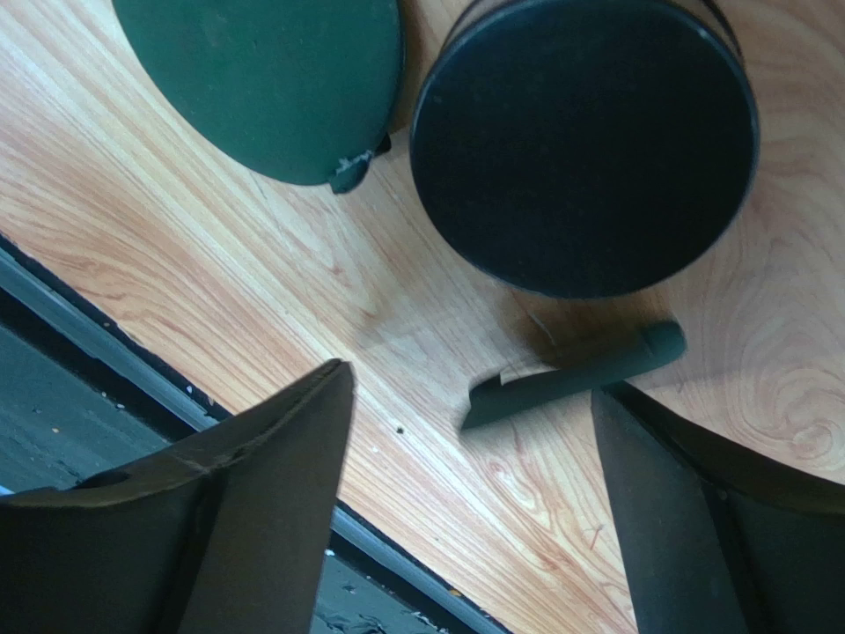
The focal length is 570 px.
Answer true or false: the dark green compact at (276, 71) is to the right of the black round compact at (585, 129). false
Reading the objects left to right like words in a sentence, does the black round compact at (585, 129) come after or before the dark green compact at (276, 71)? after
